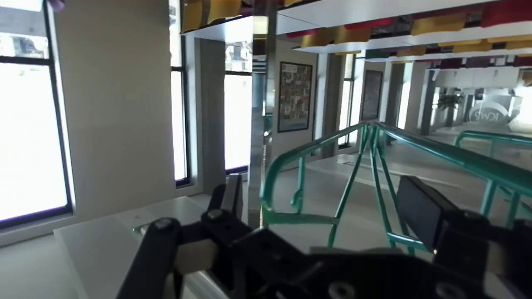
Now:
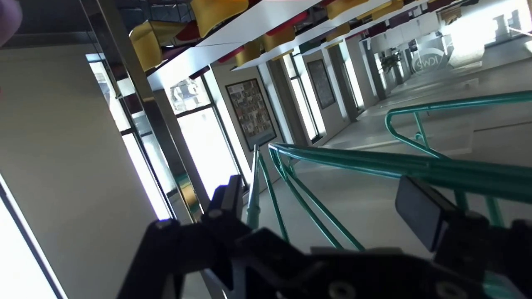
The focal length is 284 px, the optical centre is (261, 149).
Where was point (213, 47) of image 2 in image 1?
[290, 20]
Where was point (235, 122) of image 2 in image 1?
[276, 99]
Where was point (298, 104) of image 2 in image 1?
[341, 107]
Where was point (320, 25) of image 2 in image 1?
[398, 37]
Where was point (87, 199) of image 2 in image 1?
[121, 115]
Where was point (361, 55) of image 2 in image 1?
[422, 83]
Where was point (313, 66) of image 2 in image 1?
[371, 76]
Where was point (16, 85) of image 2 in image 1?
out of view
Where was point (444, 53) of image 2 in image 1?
[508, 114]
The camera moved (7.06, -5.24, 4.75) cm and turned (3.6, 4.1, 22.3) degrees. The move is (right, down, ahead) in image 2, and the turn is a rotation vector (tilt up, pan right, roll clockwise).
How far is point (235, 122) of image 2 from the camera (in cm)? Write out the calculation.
In image 1: (276, 99)
Lens distortion: small
Corrected for the turn = (276, 99) rotated by (-3.6, -4.1, -22.3) degrees = (240, 119)
Disparity in x = 240 - 235 = 5 px, too small to triangulate
Estimated depth: about 493.2 cm
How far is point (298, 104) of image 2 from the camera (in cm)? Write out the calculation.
In image 1: (341, 107)
Lens distortion: small
Corrected for the turn = (341, 107) rotated by (-3.6, -4.1, -22.3) degrees = (301, 103)
Disparity in x = 301 - 298 = 3 px, too small to triangulate
Estimated depth: about 617.6 cm
